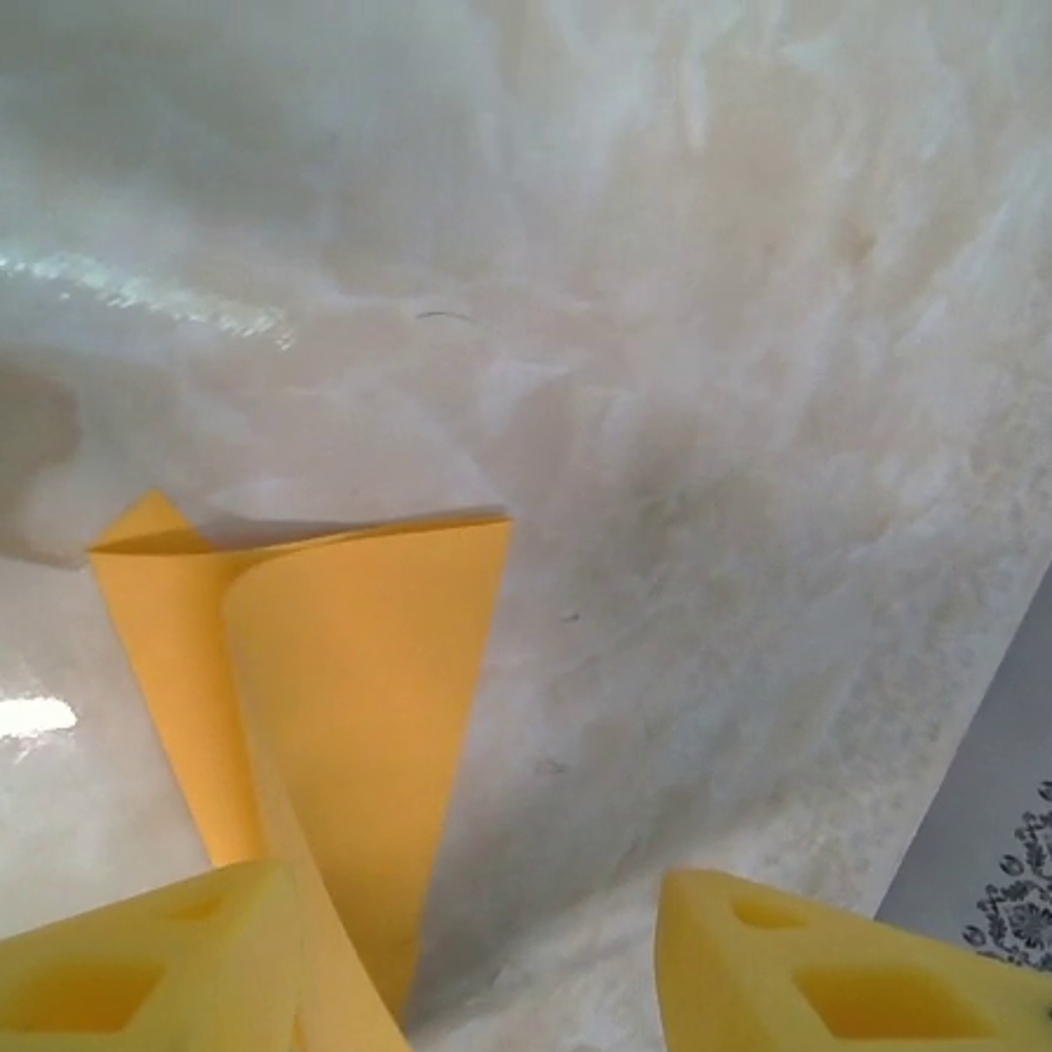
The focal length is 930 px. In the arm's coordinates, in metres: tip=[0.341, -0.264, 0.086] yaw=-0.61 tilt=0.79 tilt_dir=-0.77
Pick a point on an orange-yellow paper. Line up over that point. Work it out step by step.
Orange-yellow paper: at (308, 668)
Spot straight below the gripper: (148, 624)
Error right in the image ~ 0.025 m
Error up in the image ~ -0.020 m
Image right, in the arm's axes = (cos(yaw), sin(yaw)) = (cos(-0.61), sin(-0.61)) = (0.820, -0.573)
Image up, in the arm's axes = (-sin(yaw), cos(yaw)) = (0.573, 0.820)
Move = error right * image right + error up * image up = 0.025 * (0.820, -0.573) + (-0.020) * (0.573, 0.820) = (0.009, -0.031) m
Goal = tip + move = (0.341, -0.264) + (0.009, -0.031) = (0.350, -0.295) m
Length of the move = sqrt(0.009**2 + (-0.031)**2) = 0.032 m
Already lined up (within 0.02 m)? 0.032 >= 0.02, so no
